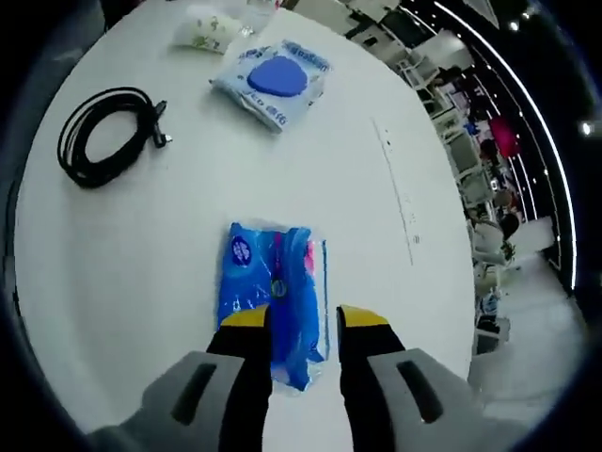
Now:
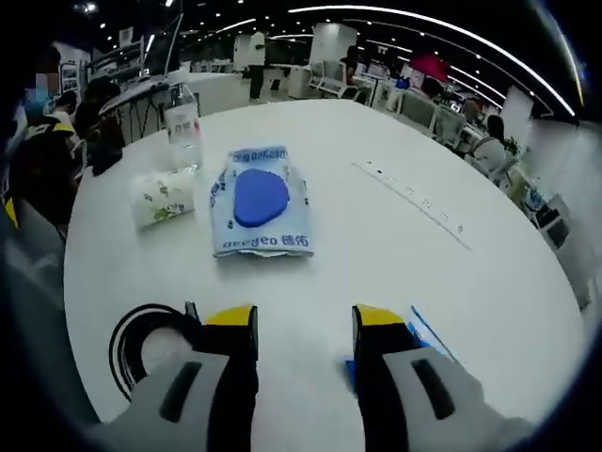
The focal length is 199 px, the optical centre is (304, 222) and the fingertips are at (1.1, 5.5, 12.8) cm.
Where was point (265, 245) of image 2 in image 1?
[251, 100]
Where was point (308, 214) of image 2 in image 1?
[304, 111]
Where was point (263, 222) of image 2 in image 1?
[265, 91]
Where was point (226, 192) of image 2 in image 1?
[257, 59]
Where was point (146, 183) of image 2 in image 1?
[205, 11]
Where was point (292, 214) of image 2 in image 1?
[291, 102]
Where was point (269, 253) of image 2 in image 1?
[248, 106]
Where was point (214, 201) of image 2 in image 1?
[243, 60]
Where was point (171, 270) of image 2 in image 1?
[172, 79]
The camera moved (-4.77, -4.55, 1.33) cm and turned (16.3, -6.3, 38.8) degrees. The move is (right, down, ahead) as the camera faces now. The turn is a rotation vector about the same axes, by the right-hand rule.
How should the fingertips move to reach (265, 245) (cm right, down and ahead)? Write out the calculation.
Same point in image 1: (251, 100)
Lens distortion: too large to triangulate
Depth by eye ≈ 19.5 cm
Right of the camera = (x − centre x) × depth ÷ focal length = (265 − 304) × 19.5 ÷ 199 = -3.8 cm
Down from the camera = (y − centre y) × depth ÷ focal length = (245 − 222) × 19.5 ÷ 199 = 2.3 cm
Offset = (right, down, depth) − fingertips = (-3.8, 2.3, 19.5) − (1.1, 5.5, 12.8) = (-4.9, -3.2, 6.7) cm
Between the fingers? no
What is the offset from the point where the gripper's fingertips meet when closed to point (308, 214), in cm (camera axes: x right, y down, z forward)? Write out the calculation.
Same point in image 1: (304, 111)
Lens distortion: too large to triangulate
Depth by eye ≈ 24.7 cm
Right of the camera = (x − centre x) × depth ÷ focal length = (308 − 304) × 24.7 ÷ 199 = 0.5 cm
Down from the camera = (y − centre y) × depth ÷ focal length = (214 − 222) × 24.7 ÷ 199 = -1.0 cm
Offset = (right, down, depth) − fingertips = (0.5, -1.0, 24.7) − (1.1, 5.5, 12.8) = (-0.6, -6.5, 11.9) cm
Between the fingers? no
